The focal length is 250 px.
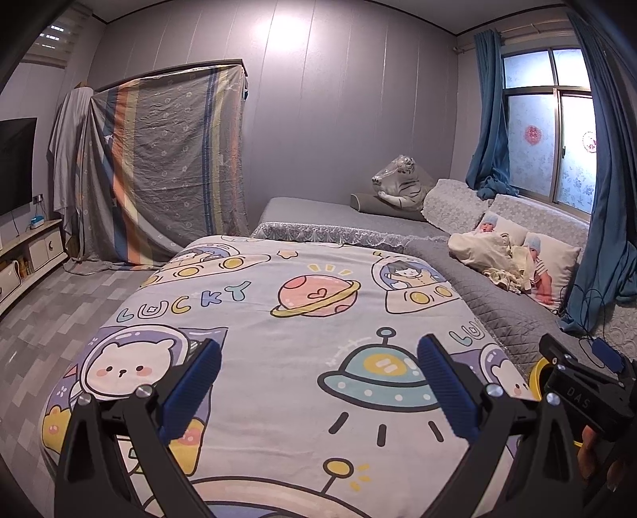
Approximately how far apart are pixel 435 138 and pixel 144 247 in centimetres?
305.6

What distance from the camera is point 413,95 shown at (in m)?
1.953

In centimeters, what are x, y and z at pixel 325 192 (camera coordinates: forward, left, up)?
(230.4, -6.1, 76.4)

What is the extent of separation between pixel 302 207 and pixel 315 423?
1830 mm

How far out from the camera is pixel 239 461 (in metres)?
0.160

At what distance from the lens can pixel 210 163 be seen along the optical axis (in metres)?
1.548

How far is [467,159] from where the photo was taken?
207.2cm

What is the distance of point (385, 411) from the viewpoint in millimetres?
234

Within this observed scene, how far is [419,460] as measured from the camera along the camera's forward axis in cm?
17.0

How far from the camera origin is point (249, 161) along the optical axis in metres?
2.054

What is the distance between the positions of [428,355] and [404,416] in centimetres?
18.2

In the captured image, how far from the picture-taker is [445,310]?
446 millimetres

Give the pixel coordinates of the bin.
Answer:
[538,377]

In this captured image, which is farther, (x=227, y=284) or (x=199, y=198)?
(x=199, y=198)

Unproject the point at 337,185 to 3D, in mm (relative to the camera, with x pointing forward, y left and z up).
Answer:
(2287, -174, 835)

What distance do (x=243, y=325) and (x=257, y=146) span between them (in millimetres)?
2115

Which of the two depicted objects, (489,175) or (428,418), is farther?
(489,175)

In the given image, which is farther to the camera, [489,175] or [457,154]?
[457,154]
